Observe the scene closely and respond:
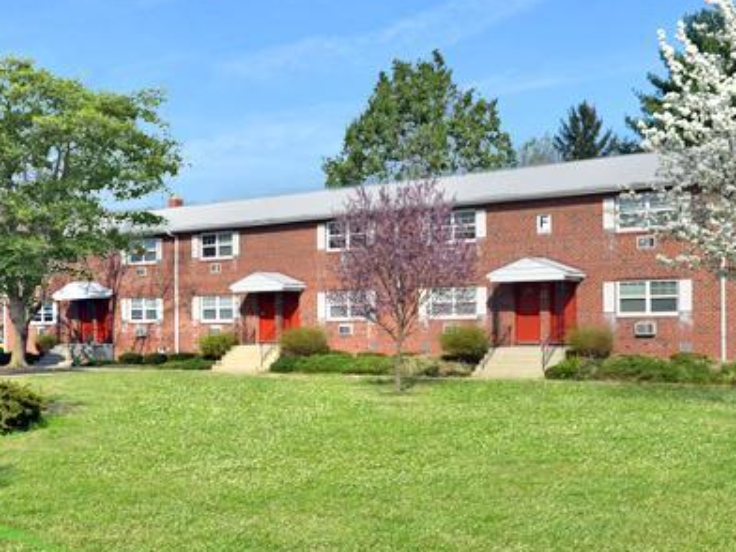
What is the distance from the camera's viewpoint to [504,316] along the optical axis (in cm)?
3369

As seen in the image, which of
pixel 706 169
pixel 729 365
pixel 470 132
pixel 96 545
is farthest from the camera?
pixel 470 132

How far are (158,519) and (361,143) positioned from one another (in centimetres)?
5456

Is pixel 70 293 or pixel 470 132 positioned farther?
pixel 470 132

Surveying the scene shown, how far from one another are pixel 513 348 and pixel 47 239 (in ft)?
51.7

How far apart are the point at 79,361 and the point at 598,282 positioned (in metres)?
22.0

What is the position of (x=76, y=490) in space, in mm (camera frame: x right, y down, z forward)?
(-3161, 2328, 10998)

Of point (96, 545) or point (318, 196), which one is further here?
point (318, 196)

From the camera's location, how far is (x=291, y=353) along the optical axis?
36387mm

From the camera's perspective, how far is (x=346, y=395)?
22.5 metres

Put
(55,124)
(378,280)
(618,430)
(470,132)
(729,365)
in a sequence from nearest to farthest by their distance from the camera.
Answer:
(618,430) < (378,280) < (729,365) < (55,124) < (470,132)

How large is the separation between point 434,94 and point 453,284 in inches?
1606

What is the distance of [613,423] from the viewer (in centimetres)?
1667

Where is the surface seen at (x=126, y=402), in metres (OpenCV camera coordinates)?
(-4.72, 2.48, 19.91)

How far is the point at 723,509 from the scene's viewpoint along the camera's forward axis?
10287 millimetres

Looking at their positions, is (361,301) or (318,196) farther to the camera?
(318,196)

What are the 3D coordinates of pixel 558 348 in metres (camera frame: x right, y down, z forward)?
(5.88, 2.23, 32.18)

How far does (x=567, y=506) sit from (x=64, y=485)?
5438 mm

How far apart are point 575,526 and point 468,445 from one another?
488cm

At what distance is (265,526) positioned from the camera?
9394mm

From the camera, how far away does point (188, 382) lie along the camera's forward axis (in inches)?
1026

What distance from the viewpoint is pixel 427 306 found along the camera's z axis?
2985 cm

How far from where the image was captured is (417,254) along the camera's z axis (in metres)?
22.7
